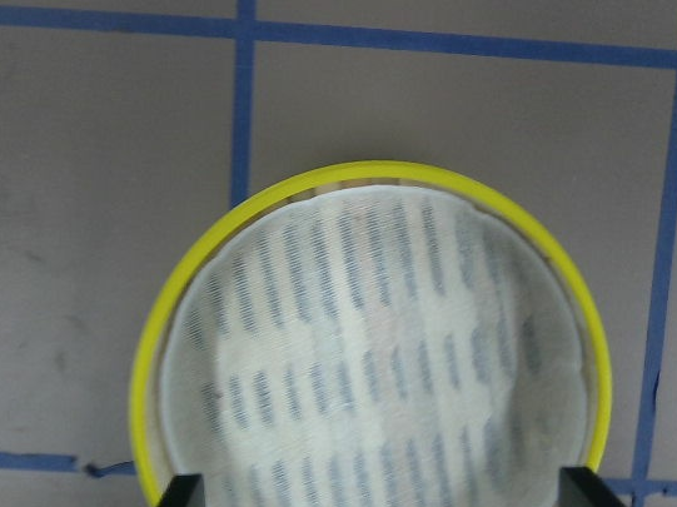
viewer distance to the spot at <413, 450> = 29.9 cm
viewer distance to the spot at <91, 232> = 30.9 cm
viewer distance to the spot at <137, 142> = 30.6 cm
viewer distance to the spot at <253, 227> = 27.3 cm
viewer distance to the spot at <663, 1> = 30.6 cm
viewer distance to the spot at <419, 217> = 28.9 cm
